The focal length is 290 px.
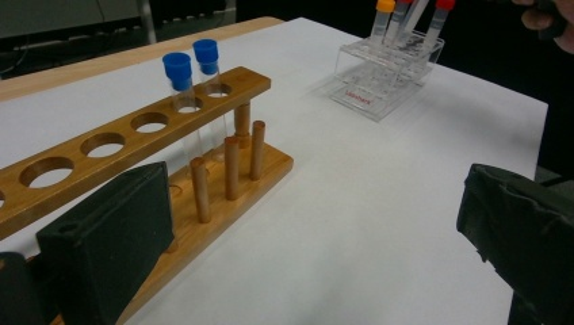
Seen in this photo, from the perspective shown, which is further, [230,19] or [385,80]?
[230,19]

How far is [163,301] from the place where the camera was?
188mm

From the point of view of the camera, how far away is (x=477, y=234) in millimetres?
81

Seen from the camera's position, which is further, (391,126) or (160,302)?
(391,126)

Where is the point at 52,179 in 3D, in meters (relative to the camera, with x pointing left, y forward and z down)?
(0.203, 0.252, 0.014)

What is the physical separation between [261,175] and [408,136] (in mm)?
201

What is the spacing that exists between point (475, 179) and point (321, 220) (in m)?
0.177

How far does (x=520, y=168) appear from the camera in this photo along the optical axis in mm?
331

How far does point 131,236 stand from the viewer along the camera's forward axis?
0.070 m

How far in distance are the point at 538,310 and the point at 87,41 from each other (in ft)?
7.643

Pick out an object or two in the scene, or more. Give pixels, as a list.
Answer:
- clear rack (386, 75)

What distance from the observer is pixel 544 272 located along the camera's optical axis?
0.061m

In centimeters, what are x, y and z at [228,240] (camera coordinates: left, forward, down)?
(4.5, 22.6, 5.9)

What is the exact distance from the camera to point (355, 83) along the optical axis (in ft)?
1.265

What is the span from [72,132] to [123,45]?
6.158 feet

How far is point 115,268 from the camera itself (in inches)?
2.56

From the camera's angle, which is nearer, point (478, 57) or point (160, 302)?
point (160, 302)

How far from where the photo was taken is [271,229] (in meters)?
0.238
